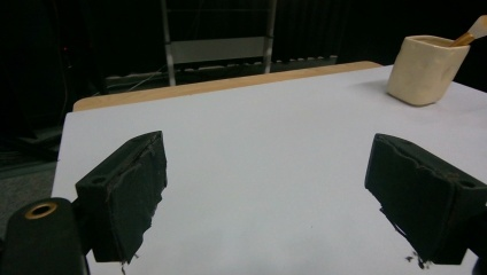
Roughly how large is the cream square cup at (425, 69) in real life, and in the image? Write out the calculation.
Real size: about 14.0 cm
Endpoints: (411, 104), (439, 38)
Size in pixels = sqrt((439 - 411)^2 + (104 - 38)^2) = 72 px
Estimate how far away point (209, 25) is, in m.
2.008
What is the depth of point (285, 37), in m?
2.490
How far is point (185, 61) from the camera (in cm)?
180.4
